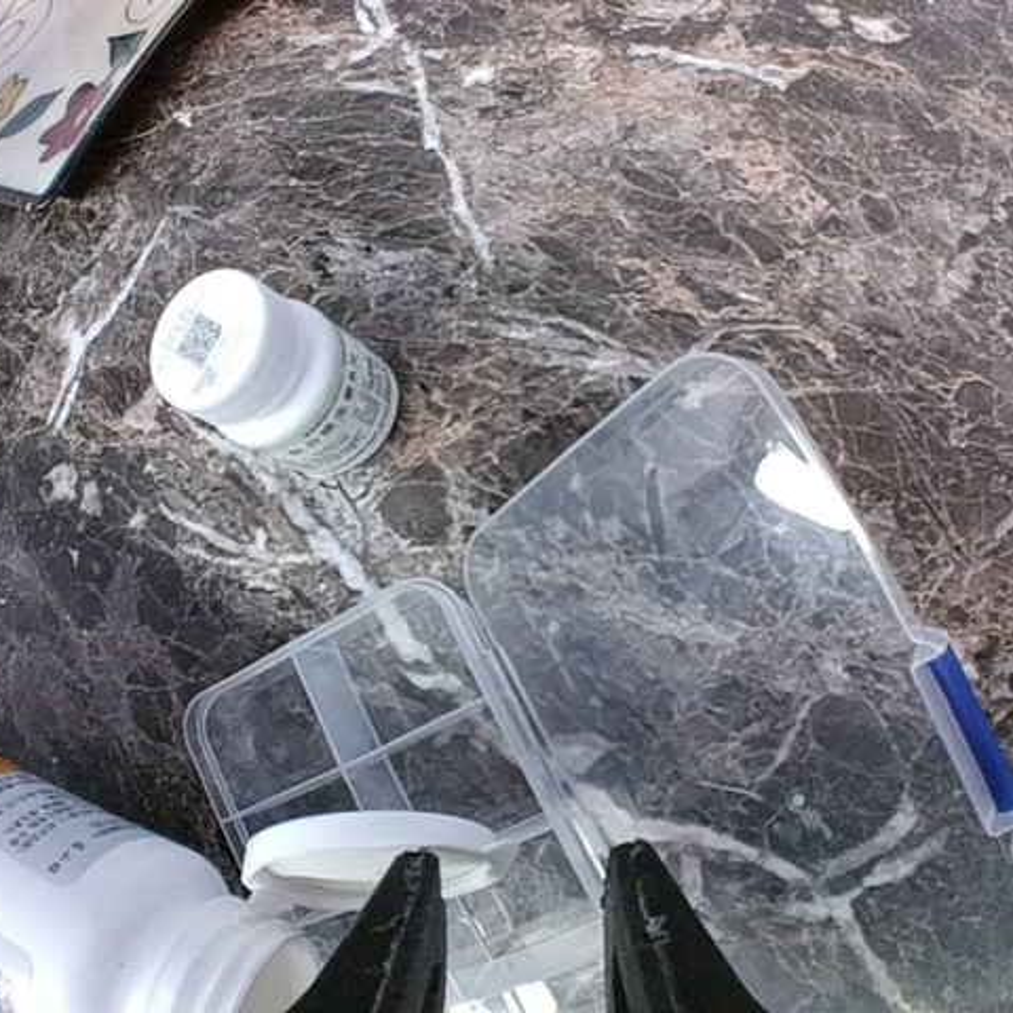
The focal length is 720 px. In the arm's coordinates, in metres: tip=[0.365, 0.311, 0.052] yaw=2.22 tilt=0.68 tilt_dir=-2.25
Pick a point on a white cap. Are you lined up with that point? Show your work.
White cap: at (364, 845)
Where the gripper would land if it went straight down: (566, 818)
Offset right in the image ≈ -0.020 m
Offset up in the image ≈ 0.005 m, after correcting for the viewing angle (in raw pixels, the point is below the landing spot)
Image right, in the arm's axes = (cos(yaw), sin(yaw)) = (cos(2.22), sin(2.22)) = (-0.605, 0.797)
Image up, in the arm's axes = (-sin(yaw), cos(yaw)) = (-0.797, -0.605)
Move = offset right × image right + offset up × image up = -0.020 × (-0.605, 0.797) + 0.005 × (-0.797, -0.605) = (0.008, -0.019) m
Goal = tip + move = (0.365, 0.311) + (0.008, -0.019) = (0.373, 0.292) m
Length of the move = √(0.008² + (-0.019)²) = 0.021 m
Lined up (within 0.02 m)? 0.021 ≥ 0.02, so no
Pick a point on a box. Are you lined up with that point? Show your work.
Box: at (364, 720)
Where the gripper would land if it went straight down: (566, 818)
Offset right in the image ≈ -0.042 m
Offset up in the image ≈ 0.018 m
Image right, in the arm's axes = (cos(yaw), sin(yaw)) = (cos(2.22), sin(2.22)) = (-0.605, 0.797)
Image up, in the arm's axes = (-sin(yaw), cos(yaw)) = (-0.797, -0.605)
Move = offset right × image right + offset up × image up = -0.042 × (-0.605, 0.797) + 0.018 × (-0.797, -0.605) = (0.011, -0.044) m
Goal = tip + move = (0.365, 0.311) + (0.011, -0.044) = (0.376, 0.267) m
Length of the move = √(0.011² + (-0.044)²) = 0.045 m
Lined up (within 0.02 m)? 0.045 ≥ 0.02, so no
